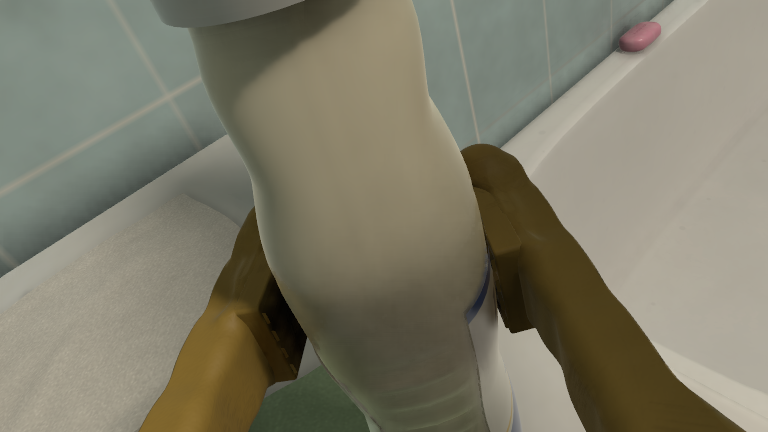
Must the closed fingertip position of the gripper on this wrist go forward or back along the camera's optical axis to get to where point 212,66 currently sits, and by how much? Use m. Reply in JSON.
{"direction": "back", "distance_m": 0.061}

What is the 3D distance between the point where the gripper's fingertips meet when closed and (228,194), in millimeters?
334

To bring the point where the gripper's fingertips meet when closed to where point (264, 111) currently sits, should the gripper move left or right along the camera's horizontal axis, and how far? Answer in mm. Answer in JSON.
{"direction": "left", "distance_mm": 17}

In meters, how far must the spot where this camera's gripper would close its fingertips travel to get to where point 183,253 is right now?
0.29

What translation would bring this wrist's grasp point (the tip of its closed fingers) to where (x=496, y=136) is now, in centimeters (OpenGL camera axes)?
(19.1, 13.7, -75.0)

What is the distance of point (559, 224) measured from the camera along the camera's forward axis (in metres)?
0.10

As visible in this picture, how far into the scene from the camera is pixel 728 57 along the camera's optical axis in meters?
1.24

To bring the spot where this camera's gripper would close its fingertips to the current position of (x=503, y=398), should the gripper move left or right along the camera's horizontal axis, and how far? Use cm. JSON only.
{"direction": "right", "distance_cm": 2.8}

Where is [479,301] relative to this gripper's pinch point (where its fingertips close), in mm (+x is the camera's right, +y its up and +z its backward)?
(16, -13, 46)

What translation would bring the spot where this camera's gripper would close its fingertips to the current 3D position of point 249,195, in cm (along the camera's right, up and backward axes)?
(-11.2, 1.9, -29.5)

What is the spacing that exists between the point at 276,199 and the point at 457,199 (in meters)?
0.03

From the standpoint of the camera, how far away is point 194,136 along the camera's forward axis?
21.43 inches

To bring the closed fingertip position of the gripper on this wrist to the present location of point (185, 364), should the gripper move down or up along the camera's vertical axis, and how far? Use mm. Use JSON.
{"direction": "down", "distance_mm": 26}

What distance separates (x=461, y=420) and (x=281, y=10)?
8.9cm

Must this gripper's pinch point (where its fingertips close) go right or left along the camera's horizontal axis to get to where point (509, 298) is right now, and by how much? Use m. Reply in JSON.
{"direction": "right", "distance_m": 0.024}

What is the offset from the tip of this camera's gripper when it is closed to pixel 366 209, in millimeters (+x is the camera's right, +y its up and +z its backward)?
(-3, 3, 61)

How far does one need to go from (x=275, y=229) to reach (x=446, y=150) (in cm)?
3.0

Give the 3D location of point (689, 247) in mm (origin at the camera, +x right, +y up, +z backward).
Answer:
(675, -70, -1149)

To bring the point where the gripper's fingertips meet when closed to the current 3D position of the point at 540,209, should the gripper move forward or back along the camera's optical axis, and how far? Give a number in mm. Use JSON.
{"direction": "back", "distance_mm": 31}

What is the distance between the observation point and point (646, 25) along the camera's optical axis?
101.2 cm
